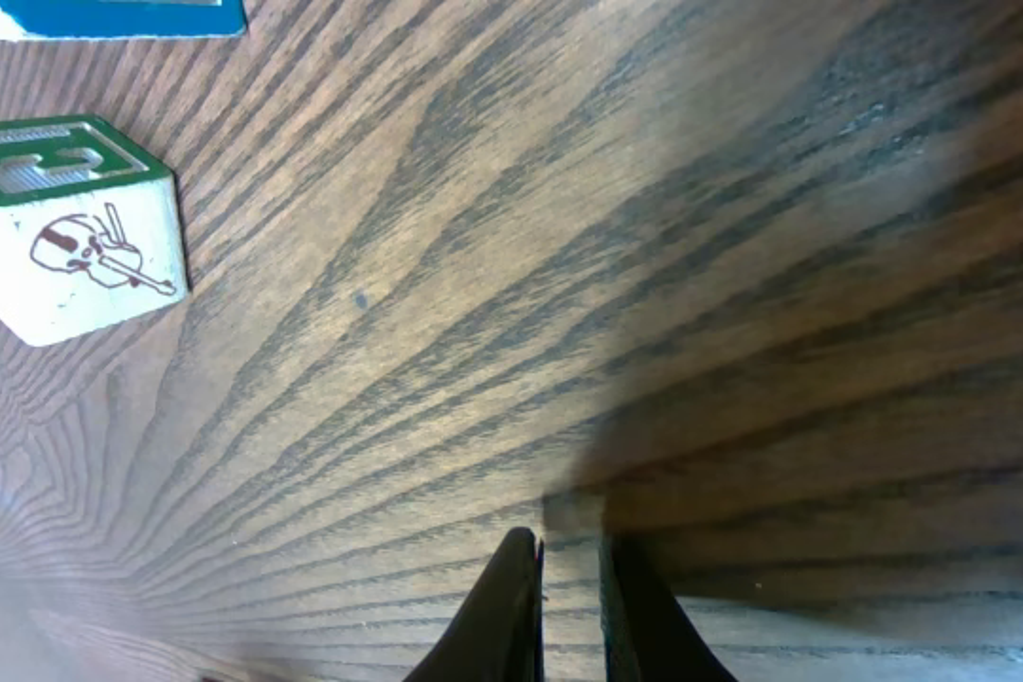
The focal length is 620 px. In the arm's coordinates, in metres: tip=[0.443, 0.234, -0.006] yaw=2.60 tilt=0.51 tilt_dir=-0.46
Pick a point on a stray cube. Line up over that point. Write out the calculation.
Stray cube: pixel (88, 268)
Where the gripper would land: (601, 545)
Offset right in the image ≈ -0.101 m
Offset up in the image ≈ 0.034 m
Image right, in the arm's axes = (cos(yaw), sin(yaw)) = (cos(2.60), sin(2.60)) = (-0.857, 0.516)
Image up, in the arm's axes = (-sin(yaw), cos(yaw)) = (-0.516, -0.857)
Move = offset right · image right + offset up · image up = -0.101 · (-0.857, 0.516) + 0.034 · (-0.516, -0.857) = (0.069, -0.081) m
New position = tip + move = (0.443, 0.234) + (0.069, -0.081) = (0.512, 0.153) m
Distance to move = √(0.069² + (-0.081)²) = 0.106 m
Already lined up (within 0.02 m)? 0.106 ≥ 0.02, so no
